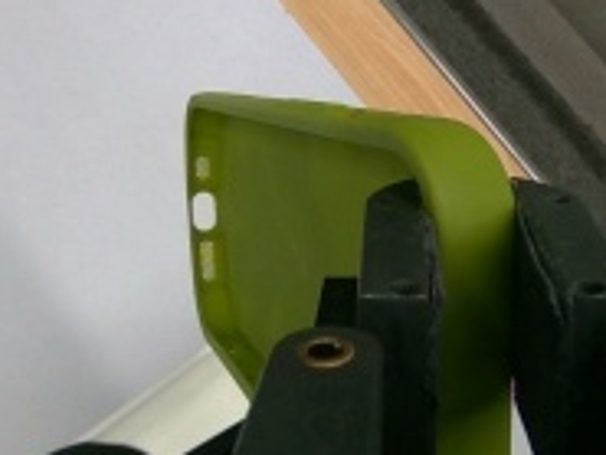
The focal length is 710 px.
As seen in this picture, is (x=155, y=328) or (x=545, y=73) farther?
(x=545, y=73)

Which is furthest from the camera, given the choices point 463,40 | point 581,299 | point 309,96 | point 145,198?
point 463,40

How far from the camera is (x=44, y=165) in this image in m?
0.389

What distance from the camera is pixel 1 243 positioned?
1.199 feet

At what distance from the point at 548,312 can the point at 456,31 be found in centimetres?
151.5

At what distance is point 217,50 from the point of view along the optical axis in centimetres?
45.7

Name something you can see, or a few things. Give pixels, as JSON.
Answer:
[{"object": "green phone case", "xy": [299, 217]}]

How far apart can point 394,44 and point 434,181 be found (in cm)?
47.0

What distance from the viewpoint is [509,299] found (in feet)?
0.299

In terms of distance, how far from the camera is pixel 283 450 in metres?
0.059

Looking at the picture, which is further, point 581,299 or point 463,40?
point 463,40

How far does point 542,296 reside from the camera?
7.8cm

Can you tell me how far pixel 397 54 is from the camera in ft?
1.751

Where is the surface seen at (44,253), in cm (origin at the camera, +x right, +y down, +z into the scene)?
(-12.4, 1.2, 36.9)

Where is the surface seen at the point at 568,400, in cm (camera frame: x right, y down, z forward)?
(2.8, 1.8, 7.3)

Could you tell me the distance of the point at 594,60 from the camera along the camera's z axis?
5.239ft

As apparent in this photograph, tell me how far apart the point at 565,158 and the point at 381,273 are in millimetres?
1457

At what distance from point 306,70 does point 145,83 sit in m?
0.104
